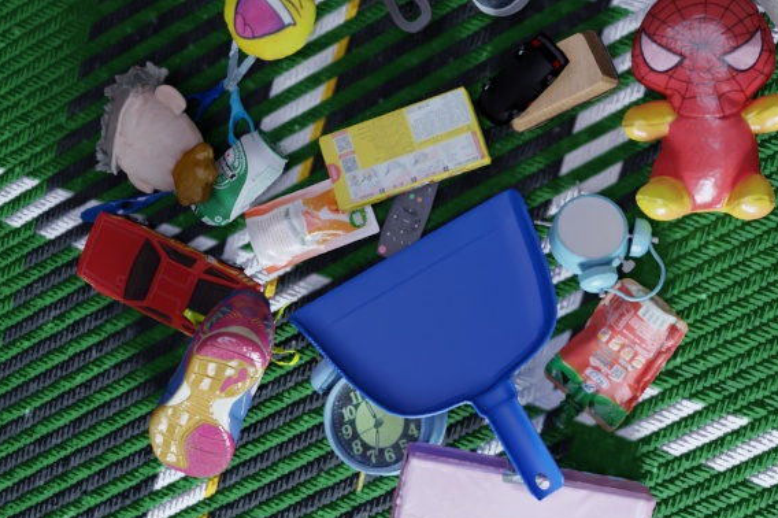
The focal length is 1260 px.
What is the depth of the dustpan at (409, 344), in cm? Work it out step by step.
Opposite edges: (402, 249), (546, 497)
Real size across the line of sight ≈ 25.9 cm
Size in pixels = √((546 - 402)² + (497 - 249)²) = 287 px
Depth = focal length × real size / size in pixels = 1260 × 25.9 / 287 = 113.7 cm
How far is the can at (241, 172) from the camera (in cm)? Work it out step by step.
Opposite edges: (271, 146), (201, 220)
Real size across the line of sight ≈ 10.0 cm
Size in pixels = √((271 - 201)² + (220 - 146)²) = 102 px
Depth = focal length × real size / size in pixels = 1260 × 10.0 / 102 = 123.5 cm
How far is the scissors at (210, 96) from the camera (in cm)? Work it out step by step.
Opposite edges: (229, 45), (229, 143)
Real size across the line of sight ≈ 9.9 cm
Size in pixels = 143 - 45 = 98 px
Depth = focal length × real size / size in pixels = 1260 × 9.9 / 98 = 127.3 cm
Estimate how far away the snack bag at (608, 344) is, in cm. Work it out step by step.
Opposite edges: (664, 301), (571, 415)
Real size across the line of sight ≈ 13.6 cm
Size in pixels = √((664 - 571)² + (415 - 301)²) = 147 px
Depth = focal length × real size / size in pixels = 1260 × 13.6 / 147 = 116.6 cm
